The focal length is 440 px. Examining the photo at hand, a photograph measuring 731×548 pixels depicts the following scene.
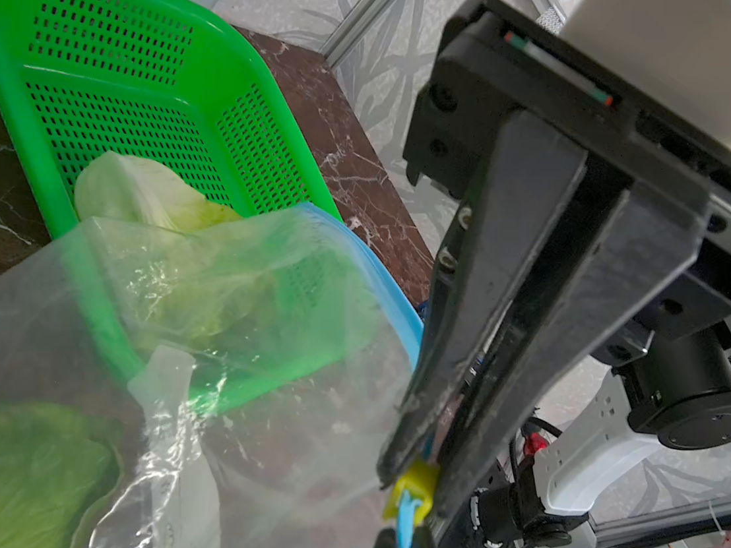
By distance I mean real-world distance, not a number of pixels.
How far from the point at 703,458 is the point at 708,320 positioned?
0.77 m

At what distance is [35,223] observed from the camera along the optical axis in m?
0.38

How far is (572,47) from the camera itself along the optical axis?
0.11 meters

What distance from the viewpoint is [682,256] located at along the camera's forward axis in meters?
0.09

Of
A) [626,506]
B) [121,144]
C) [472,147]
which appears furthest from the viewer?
[626,506]

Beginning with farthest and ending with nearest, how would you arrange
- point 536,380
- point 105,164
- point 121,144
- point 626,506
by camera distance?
point 626,506 → point 121,144 → point 105,164 → point 536,380

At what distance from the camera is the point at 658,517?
705mm

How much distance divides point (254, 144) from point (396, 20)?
47.9 centimetres

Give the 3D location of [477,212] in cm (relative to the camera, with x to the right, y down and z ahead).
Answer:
(2.5, -1.3, 9.7)

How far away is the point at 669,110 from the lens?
0.341 feet

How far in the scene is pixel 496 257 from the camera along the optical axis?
94mm

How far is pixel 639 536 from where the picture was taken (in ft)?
2.32

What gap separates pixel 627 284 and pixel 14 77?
380 millimetres

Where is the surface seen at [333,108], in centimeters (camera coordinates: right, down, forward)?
(-5.2, -27.8, 82.7)

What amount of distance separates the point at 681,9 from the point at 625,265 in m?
0.05

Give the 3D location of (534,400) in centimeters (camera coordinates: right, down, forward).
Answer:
(3.6, 2.5, 9.0)

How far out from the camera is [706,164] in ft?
0.34

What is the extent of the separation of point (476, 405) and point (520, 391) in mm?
11

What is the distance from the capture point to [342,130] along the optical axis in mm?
814

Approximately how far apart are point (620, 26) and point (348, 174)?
0.67 m

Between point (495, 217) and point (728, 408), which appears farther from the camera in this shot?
point (728, 408)

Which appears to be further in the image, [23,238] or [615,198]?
[23,238]
